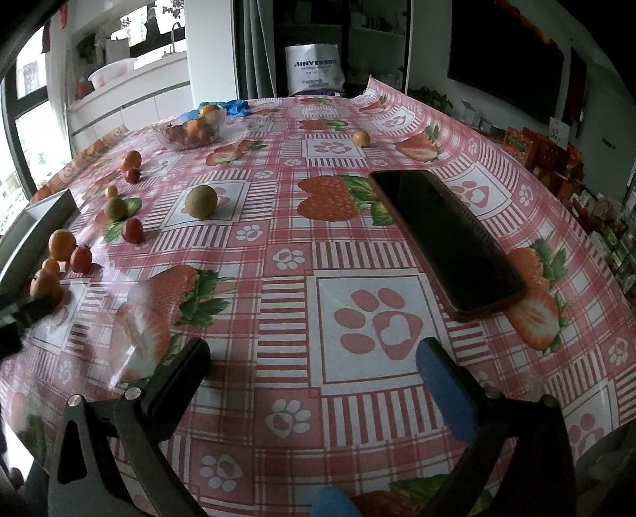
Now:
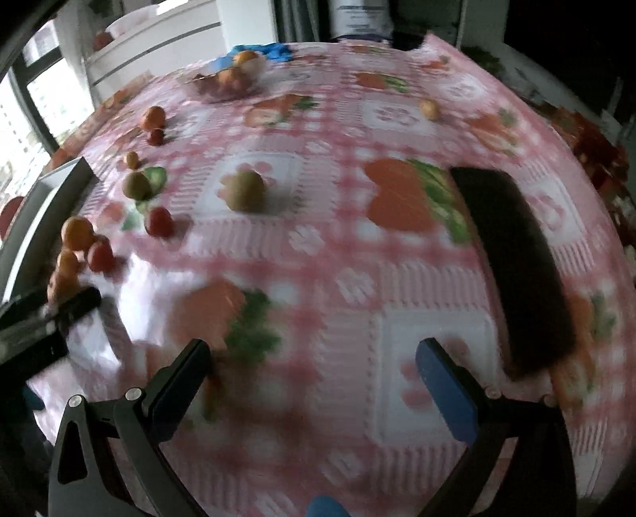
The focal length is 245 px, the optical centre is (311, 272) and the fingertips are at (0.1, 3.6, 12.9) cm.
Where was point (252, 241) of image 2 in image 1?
[206, 238]
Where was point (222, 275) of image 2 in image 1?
[181, 263]
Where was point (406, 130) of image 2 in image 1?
[339, 156]
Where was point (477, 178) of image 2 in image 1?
[397, 178]
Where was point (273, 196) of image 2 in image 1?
[225, 208]
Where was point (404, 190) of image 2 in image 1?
[333, 194]
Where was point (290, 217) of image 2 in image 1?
[238, 221]
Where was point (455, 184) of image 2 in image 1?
[377, 185]
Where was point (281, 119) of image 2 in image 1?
[236, 158]
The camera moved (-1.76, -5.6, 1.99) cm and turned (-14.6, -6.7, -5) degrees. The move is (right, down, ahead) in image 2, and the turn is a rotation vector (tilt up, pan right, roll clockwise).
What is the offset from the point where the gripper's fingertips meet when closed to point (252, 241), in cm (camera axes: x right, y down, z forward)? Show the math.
In image 1: (206, 238)
Lens distortion: small
Corrected for the turn = (206, 238) rotated by (14.6, 6.7, 5) degrees = (238, 165)
Shift in y = 165 - 241 = -76 px
Pixels from centre = 165 - 272 = -107 px
Depth = (focal length · move down - pixels from centre · move ahead) / shift = (245 · (-5.6) - (-107) · 1.99) / (-76) = (-1372 - (-212.93)) / (-76) = -1159.07 / (-76) = 15.3 cm
Right of the camera = (x - centre x) · depth / focal length = (252 - 311) · 15.3 / 245 = -3.7 cm
Down from the camera = (y - centre y) · depth / focal length = (241 - 272) · 15.3 / 245 = -1.9 cm
From the fingertips = (right, down, depth) - fingertips = (-3.7, -1.9, 15.3) - (0.1, 3.6, 12.9) = (-3.8, -5.5, 2.4) cm
Would closing now pinch that exact spot? no
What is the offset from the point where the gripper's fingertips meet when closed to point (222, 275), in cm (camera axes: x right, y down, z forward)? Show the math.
In image 1: (181, 263)
Lens distortion: large, but it mostly cancels out here
Corrected for the turn = (181, 263) rotated by (14.6, 6.7, 5) degrees = (215, 190)
Shift in y = 190 - 275 = -85 px
Pixels from centre = 190 - 272 = -82 px
Depth = (focal length · move down - pixels from centre · move ahead) / shift = (245 · (-5.6) - (-82) · 1.99) / (-85) = (-1372 - (-163.18)) / (-85) = -1208.82 / (-85) = 14.2 cm
Right of the camera ≈ -5.4 cm
Down from the camera ≈ 0.2 cm
From the fingertips = (right, down, depth) - fingertips = (-5.4, 0.2, 14.2) - (0.1, 3.6, 12.9) = (-5.5, -3.4, 1.3) cm
Would closing now pinch that exact spot? no
